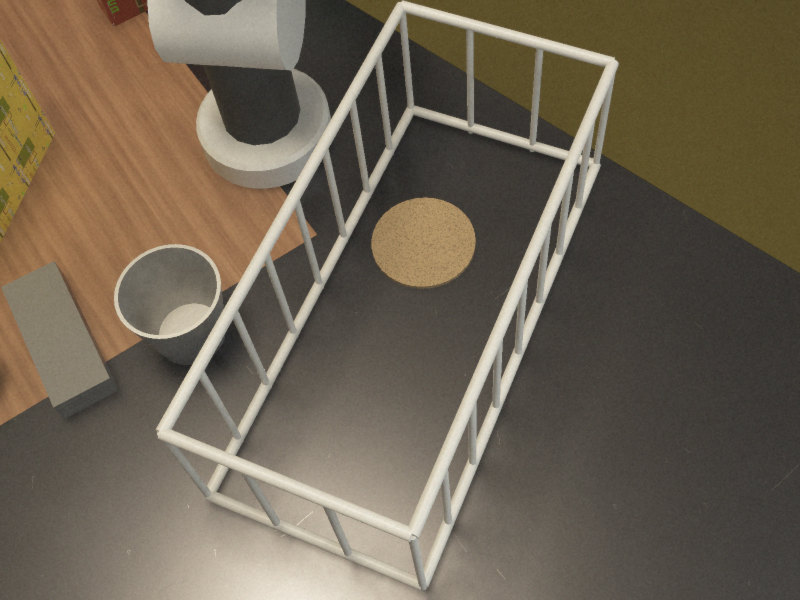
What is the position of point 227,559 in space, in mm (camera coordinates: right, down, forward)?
(-130, 196, 769)

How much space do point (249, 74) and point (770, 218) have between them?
116.8 centimetres

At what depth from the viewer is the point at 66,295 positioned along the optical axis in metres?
0.860

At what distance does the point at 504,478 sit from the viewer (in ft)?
2.575

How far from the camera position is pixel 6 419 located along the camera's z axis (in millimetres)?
837

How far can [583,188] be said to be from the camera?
85.9cm

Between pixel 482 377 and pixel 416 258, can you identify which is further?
pixel 416 258

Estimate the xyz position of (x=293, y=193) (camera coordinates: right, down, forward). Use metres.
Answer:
(-0.078, -0.078, 0.750)

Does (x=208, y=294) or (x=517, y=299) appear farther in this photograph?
(x=208, y=294)

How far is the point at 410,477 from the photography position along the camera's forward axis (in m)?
0.790

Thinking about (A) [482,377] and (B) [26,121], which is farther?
(B) [26,121]

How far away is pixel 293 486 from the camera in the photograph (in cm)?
64.3

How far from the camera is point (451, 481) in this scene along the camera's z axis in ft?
2.580

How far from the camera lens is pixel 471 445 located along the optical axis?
2.441 ft

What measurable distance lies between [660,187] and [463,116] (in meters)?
0.905

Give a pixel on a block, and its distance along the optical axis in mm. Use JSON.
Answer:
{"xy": [59, 340], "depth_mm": 840}

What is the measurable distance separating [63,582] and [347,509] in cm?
27.3

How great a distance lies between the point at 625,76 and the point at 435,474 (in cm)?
141.1
